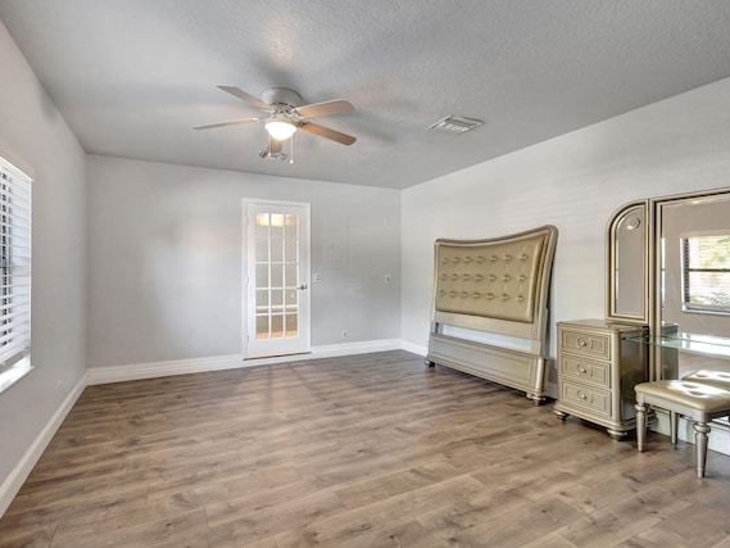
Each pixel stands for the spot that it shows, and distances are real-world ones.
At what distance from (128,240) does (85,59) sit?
94.6 inches

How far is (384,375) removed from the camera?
4.41 meters

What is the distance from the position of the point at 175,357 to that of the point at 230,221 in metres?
1.78

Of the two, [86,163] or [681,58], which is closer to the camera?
[681,58]

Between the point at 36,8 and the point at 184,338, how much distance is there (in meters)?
3.41

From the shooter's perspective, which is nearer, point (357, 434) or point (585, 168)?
point (357, 434)

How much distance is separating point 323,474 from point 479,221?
10.9 feet

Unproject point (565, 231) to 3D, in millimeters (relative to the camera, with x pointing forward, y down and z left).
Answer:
(3604, -400, -1886)

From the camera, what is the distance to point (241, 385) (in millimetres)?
3960

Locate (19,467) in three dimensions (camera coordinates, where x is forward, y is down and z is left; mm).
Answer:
(2040, 1098, 1958)

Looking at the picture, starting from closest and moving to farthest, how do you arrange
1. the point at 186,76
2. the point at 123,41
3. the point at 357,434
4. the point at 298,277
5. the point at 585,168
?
1. the point at 123,41
2. the point at 186,76
3. the point at 357,434
4. the point at 585,168
5. the point at 298,277

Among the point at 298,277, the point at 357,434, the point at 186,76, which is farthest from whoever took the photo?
the point at 298,277

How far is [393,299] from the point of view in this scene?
5.86 metres

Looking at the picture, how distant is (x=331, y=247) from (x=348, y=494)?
3697mm

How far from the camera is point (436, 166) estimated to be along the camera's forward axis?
459 cm

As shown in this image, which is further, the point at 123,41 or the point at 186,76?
the point at 186,76

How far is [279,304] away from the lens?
5.01 metres

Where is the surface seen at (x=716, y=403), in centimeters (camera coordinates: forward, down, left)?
(233, 78, -211)

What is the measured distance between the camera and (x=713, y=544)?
5.75 feet

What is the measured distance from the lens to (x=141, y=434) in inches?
109

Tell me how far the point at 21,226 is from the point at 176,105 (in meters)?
1.34

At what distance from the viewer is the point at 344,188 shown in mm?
5457

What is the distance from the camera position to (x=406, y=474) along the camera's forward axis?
2.28 m
